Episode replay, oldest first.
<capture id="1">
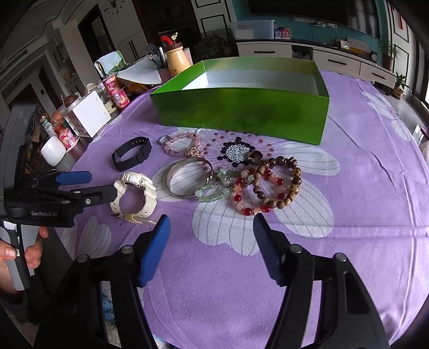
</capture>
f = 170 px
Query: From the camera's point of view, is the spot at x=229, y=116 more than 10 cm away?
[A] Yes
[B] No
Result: A
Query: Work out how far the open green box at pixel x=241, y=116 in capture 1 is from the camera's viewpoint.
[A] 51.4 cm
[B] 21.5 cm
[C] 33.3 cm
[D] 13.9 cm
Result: B
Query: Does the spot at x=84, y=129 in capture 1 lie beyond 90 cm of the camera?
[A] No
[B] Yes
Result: A
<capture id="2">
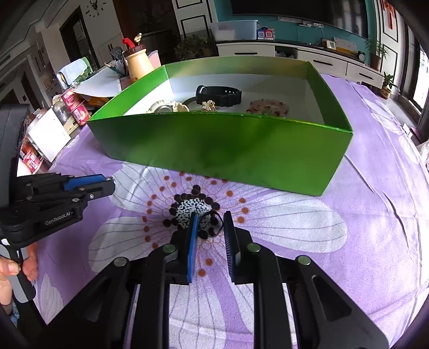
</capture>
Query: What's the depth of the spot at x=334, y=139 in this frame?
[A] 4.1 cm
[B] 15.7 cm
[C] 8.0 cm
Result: C
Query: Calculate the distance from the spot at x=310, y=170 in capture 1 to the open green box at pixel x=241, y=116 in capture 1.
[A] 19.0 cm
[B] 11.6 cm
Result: B
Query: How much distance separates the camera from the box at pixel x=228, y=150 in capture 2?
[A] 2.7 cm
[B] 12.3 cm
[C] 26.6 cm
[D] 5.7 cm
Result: B
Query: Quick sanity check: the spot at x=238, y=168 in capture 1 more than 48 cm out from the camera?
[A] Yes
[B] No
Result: B
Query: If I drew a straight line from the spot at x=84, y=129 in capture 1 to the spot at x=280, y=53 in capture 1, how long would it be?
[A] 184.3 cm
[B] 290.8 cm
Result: A
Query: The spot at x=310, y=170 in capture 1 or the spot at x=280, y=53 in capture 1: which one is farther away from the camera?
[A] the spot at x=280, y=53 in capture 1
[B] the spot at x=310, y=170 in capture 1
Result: A
